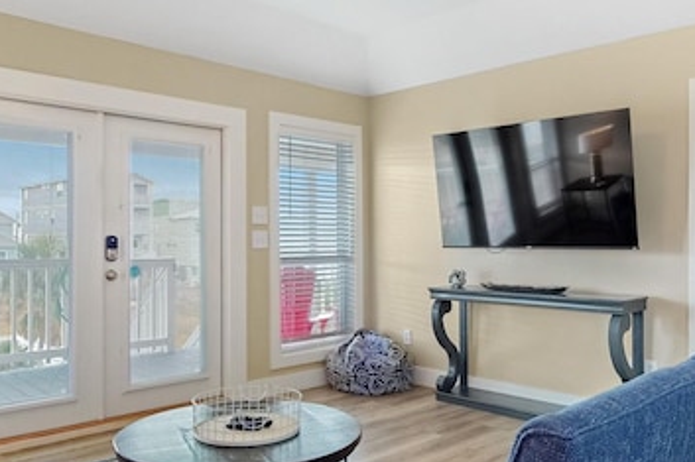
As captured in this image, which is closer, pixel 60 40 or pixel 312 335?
pixel 60 40

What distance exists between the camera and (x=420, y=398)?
15.4ft

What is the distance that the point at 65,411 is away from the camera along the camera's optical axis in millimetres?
3716

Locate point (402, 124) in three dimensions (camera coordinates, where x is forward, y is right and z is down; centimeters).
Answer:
(520, 44, -85)

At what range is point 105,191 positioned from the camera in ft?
12.7

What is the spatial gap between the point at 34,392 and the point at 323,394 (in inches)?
79.1

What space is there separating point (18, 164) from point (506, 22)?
3140 millimetres

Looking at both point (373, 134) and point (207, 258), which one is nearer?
point (207, 258)

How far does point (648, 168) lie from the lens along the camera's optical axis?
3948 millimetres

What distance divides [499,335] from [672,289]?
3.98 feet

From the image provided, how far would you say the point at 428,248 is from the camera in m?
5.03

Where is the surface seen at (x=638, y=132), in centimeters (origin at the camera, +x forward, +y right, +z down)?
(398, 177, -60)

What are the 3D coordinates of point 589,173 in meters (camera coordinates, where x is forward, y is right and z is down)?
(3.90, 1.45, -0.34)

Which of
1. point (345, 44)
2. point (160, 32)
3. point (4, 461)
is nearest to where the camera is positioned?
point (4, 461)

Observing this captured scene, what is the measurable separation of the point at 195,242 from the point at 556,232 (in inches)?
93.0

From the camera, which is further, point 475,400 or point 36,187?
point 475,400

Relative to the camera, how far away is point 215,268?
4.41 m

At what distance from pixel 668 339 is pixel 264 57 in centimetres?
318

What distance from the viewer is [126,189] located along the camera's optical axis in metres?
3.98

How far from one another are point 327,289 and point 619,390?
4.24 meters

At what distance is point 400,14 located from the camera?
447 cm

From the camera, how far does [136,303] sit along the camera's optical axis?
404 centimetres

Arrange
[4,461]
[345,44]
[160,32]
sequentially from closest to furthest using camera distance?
[4,461], [160,32], [345,44]
